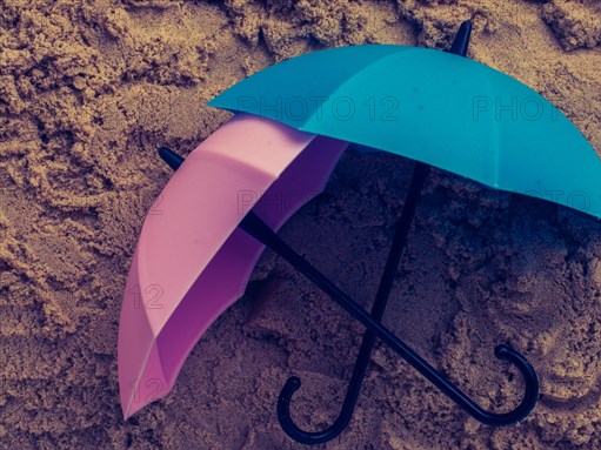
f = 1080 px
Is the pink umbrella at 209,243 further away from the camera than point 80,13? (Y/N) N
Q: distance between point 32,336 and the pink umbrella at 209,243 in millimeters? approximately 70 millimeters
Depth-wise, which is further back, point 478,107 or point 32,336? point 32,336
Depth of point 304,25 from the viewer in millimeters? approximately 267 millimeters
